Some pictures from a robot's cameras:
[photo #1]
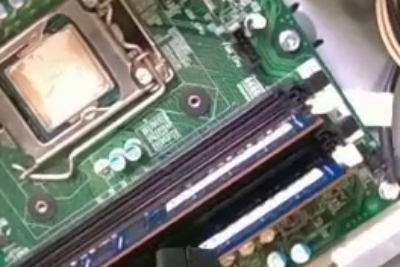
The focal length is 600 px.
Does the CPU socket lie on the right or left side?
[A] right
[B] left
B
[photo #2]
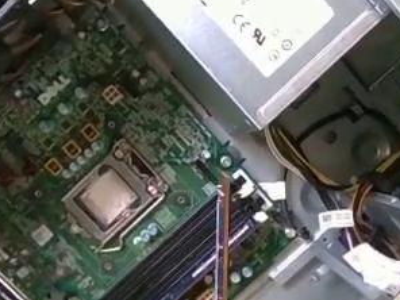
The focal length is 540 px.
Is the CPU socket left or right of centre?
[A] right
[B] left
B
